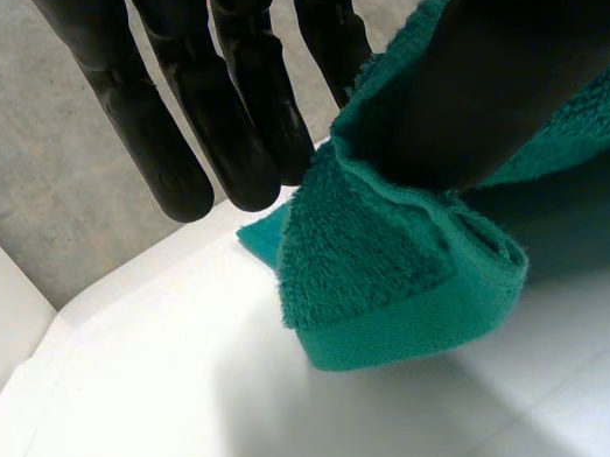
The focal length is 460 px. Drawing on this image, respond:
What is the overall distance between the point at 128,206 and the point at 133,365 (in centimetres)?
33.4

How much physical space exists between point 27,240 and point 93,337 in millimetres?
247

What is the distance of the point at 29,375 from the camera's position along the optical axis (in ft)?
1.400

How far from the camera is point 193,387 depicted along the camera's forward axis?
262 millimetres

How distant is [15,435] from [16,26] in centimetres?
45.7

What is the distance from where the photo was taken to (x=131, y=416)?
26.9 centimetres

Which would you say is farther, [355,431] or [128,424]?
[128,424]

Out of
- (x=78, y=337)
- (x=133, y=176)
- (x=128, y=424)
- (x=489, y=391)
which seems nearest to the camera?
(x=489, y=391)

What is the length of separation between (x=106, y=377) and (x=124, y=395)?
0.048 m

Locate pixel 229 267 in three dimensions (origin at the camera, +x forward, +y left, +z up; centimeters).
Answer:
(39.9, 6.6, -3.4)

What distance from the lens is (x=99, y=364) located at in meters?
0.364

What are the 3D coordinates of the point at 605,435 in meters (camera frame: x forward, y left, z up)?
(0.126, -0.083, -0.057)

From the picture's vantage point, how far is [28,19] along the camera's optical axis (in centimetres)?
53.3

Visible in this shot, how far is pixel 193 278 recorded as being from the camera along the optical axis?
0.429 metres

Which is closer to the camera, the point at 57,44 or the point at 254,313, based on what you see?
the point at 254,313

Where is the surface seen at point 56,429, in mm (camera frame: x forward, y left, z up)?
(305, 164, -133)

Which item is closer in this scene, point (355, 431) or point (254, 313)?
point (355, 431)

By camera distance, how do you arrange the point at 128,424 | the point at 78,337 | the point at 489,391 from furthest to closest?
the point at 78,337, the point at 128,424, the point at 489,391

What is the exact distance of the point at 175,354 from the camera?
1.014 ft

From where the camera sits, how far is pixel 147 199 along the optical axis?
0.619m

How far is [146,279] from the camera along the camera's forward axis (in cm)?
50.8

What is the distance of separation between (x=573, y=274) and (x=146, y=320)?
330 millimetres

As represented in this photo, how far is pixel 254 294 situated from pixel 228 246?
135mm
